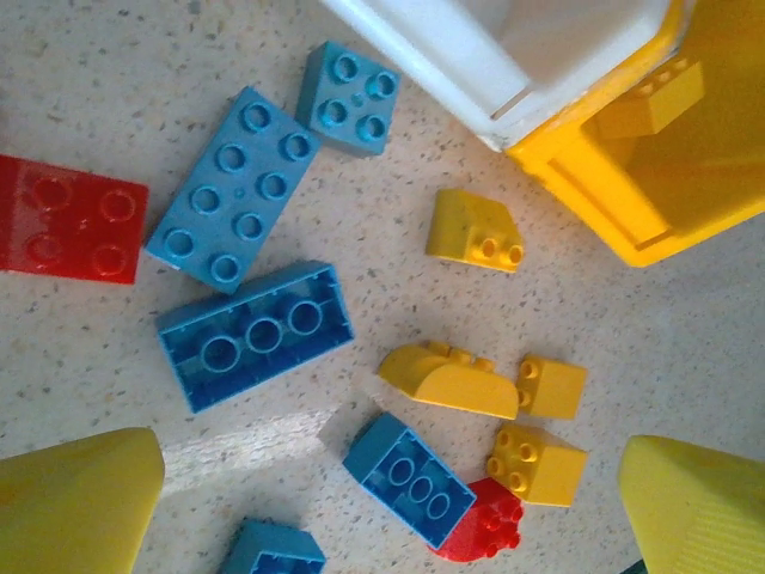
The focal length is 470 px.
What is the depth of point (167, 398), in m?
0.172
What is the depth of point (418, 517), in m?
0.218
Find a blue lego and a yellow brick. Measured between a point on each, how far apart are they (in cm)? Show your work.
Blue lego: at (395, 465), depth ≈ 21.0 cm
Yellow brick: at (532, 463), depth ≈ 24.0 cm
Gap in the image plane ≈ 7.3 cm
Depth gap = 24.0 - 21.0 = 3.0 cm
Straight-line distance = √(gap in the image plane² + depth gap²) = √(7.3² + 3.0²) = 7.9 cm
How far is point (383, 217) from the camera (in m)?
0.205
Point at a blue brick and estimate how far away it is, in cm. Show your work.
Location: (213, 230)
Opposite edges: (188, 272), (284, 113)
Span in pixels = √((284 - 188)² + (272 - 113)²) = 186 px
Real span ≈ 6.2 cm
Distance = focal length · real span / span in pixels = 470 · 6.2 / 186 = 15.7 cm
